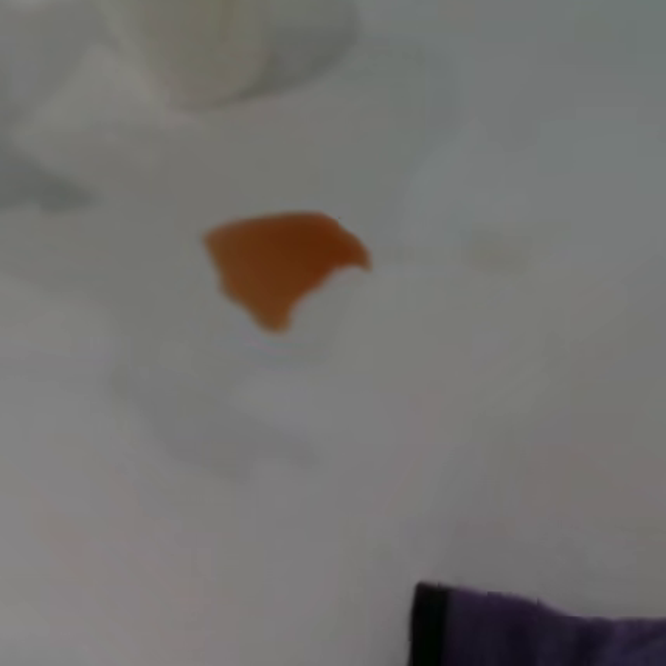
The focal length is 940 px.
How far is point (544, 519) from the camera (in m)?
0.251
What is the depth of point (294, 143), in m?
0.339
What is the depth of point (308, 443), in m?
0.270
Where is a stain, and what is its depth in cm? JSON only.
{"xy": [270, 258], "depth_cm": 30.9}
